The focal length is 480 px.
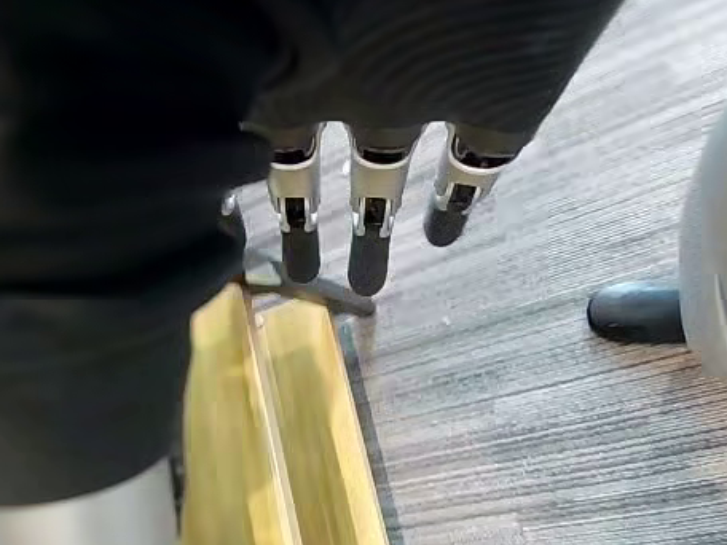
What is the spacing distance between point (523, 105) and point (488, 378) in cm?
51.9

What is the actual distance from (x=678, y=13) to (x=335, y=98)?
25.13 inches

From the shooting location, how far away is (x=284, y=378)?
1.728 ft

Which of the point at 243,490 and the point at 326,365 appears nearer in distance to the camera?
the point at 243,490

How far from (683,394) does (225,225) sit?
1.848 feet

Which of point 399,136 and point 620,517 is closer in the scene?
point 399,136

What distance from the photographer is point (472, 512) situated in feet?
1.795

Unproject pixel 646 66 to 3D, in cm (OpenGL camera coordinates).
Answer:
(30.5, 22.3, -55.1)

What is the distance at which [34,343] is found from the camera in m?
0.046

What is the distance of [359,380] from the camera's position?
2.033 ft

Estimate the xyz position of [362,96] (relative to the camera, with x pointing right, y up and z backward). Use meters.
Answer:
(0.000, 0.025, -0.070)

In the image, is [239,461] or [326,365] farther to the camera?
[326,365]

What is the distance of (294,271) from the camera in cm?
18.1

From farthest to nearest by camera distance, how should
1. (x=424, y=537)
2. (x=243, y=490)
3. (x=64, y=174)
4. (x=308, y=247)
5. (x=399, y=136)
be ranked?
1. (x=424, y=537)
2. (x=243, y=490)
3. (x=308, y=247)
4. (x=399, y=136)
5. (x=64, y=174)

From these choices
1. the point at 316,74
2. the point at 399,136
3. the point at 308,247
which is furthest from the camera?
the point at 308,247

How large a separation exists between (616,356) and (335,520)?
0.340 meters

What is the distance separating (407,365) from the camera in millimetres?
599

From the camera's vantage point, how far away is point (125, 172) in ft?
0.142

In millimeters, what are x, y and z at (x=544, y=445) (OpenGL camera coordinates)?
(197, -189, -532)

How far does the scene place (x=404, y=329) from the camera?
607mm

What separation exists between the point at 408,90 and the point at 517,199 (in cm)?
54.2

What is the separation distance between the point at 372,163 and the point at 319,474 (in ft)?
1.432

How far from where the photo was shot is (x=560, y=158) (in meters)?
0.568
